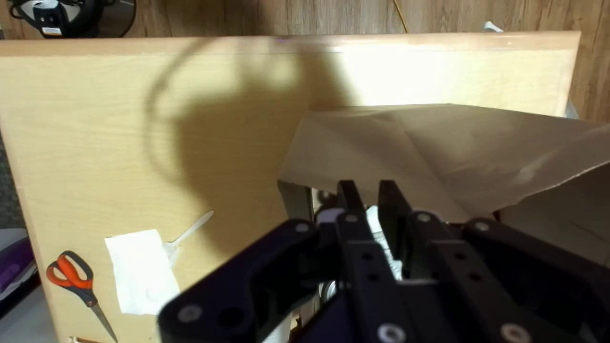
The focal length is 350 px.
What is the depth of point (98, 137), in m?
0.575
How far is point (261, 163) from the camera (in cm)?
57.7
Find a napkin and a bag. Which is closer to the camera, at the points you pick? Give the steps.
Napkin: pixel (140, 271), depth ≈ 65.4 cm
Bag: pixel (457, 152), depth ≈ 27.3 cm
Comparison: 27.3 < 65.4
Closer: bag
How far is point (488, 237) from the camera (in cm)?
11.7
